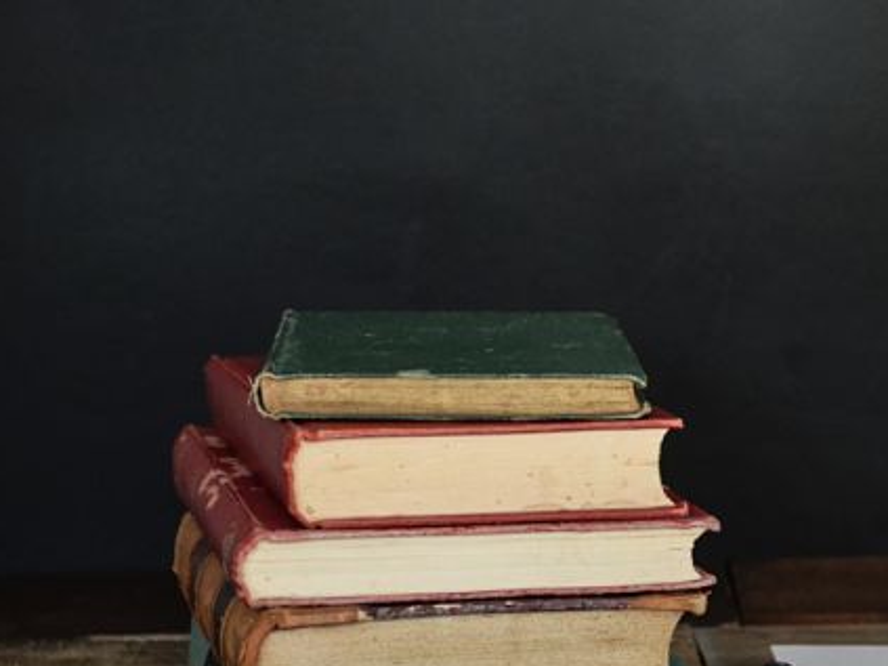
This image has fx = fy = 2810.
The distance separating the brown book near x=433, y=660 and the red book near x=420, y=549 is roughly 0.037 meters.
